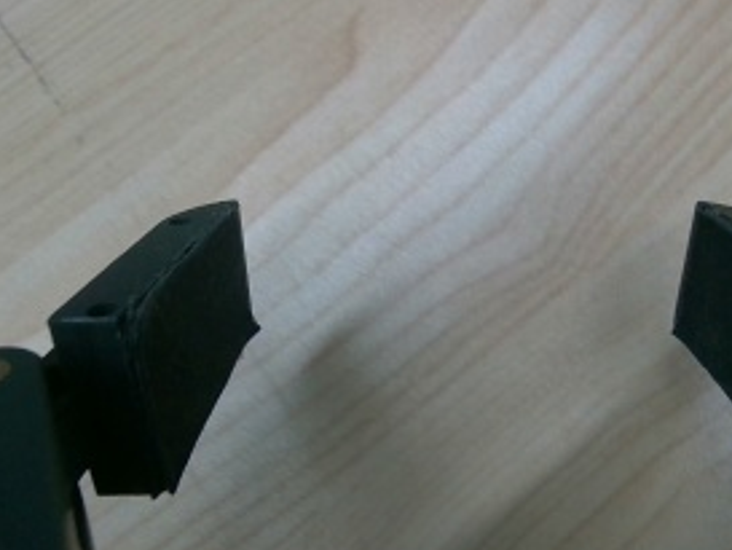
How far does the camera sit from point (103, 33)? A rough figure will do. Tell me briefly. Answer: Roughly 158 millimetres.
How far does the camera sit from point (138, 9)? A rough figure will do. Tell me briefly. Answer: Roughly 158 millimetres.
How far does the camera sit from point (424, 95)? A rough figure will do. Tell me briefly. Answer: Roughly 131 millimetres.
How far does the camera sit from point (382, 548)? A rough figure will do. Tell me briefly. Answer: Roughly 103 millimetres.
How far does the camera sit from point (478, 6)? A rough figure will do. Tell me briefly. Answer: Roughly 135 millimetres.
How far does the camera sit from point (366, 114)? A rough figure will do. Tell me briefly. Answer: Roughly 132 millimetres.
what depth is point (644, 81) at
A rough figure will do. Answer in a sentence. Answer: The depth is 120 millimetres.
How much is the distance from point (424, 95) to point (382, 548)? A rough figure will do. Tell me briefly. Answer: Close to 93 millimetres.
